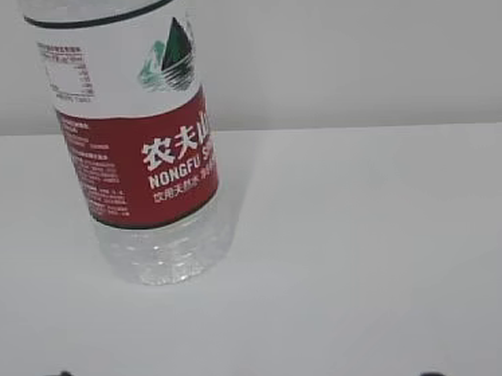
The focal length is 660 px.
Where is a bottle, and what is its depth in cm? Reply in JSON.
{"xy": [112, 24], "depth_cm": 23.4}
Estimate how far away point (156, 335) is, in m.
0.280
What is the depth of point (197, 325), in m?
0.281
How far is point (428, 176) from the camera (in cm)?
35.0
